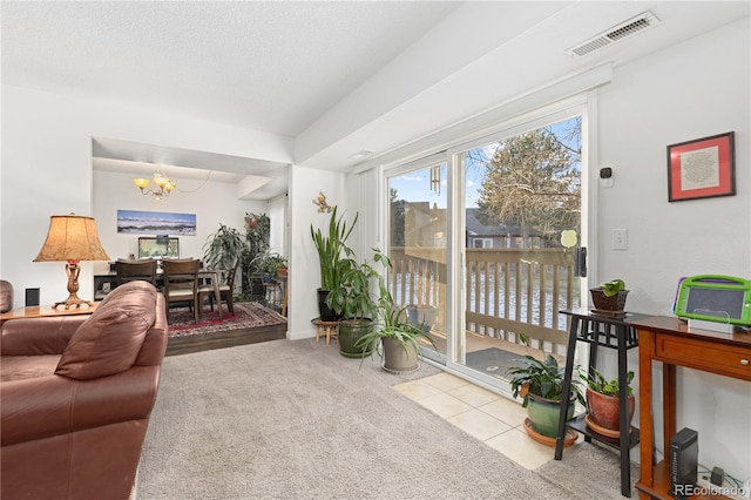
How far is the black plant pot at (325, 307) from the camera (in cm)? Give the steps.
Endpoints: (327, 290), (330, 321)
Real size: about 37.8 cm
Size in pixels = sqrt((330 - 327)^2 + (321 - 290)^2) = 31 px
Focal length: about 350 px
Distance from the camera = focal length * real size / size in pixels = 350 * 37.8 / 31 = 426.8 cm
